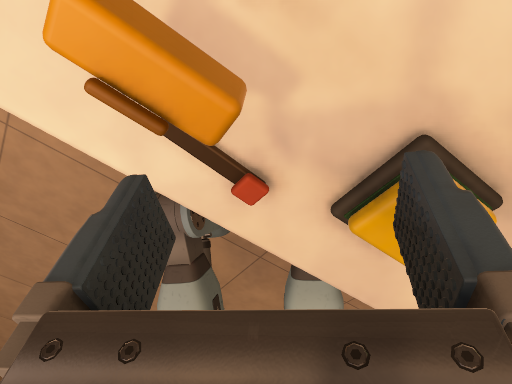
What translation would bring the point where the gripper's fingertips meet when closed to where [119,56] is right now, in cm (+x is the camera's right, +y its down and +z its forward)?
(-6.6, -6.2, 0.9)

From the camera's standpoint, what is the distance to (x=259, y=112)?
0.26 meters

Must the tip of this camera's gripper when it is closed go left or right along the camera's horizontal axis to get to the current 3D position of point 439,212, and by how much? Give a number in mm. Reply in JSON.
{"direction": "right", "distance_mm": 43}

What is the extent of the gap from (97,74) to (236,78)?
6.5 cm

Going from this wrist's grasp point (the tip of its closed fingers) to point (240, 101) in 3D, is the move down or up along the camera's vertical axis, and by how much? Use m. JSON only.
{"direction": "up", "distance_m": 0.047}

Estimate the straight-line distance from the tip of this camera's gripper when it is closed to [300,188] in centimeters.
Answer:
18.2

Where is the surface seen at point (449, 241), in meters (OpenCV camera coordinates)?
(0.048, 0.012, 0.080)

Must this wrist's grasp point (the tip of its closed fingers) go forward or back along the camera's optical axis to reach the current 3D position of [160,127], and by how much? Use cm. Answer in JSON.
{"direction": "forward", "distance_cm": 2.1}

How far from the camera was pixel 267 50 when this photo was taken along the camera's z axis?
0.757 ft

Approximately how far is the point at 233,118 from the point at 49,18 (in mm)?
85

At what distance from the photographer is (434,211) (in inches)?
3.47

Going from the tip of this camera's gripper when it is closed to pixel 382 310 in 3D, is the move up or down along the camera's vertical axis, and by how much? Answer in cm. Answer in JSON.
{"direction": "down", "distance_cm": 1.9}

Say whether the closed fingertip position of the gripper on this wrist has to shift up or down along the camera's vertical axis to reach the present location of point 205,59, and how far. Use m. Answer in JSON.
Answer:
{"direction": "up", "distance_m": 0.069}

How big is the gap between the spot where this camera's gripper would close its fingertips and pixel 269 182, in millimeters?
178

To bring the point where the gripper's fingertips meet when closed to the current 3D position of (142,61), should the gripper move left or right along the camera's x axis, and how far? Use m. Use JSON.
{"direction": "left", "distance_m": 0.056}

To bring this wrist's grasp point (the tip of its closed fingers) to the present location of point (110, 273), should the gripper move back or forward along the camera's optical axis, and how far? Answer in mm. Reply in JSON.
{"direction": "back", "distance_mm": 30}

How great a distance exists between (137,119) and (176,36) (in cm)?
4.5

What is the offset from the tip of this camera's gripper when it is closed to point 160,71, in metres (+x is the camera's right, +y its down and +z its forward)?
(-0.049, -0.057, 0.011)

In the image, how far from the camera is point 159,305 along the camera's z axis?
31.50 inches

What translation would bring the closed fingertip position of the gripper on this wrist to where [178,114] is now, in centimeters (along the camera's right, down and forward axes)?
(-4.4, -4.1, 2.4)
